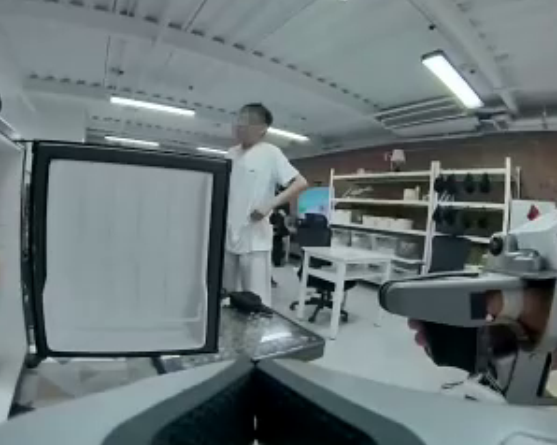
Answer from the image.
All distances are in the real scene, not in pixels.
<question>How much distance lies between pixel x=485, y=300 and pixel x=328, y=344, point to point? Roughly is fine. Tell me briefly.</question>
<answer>Approximately 8 ft.</answer>
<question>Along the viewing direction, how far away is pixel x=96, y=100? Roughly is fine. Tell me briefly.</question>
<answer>Somewhere near 12 ft.</answer>
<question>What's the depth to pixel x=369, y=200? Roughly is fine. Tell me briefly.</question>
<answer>Depth: 15 ft.</answer>
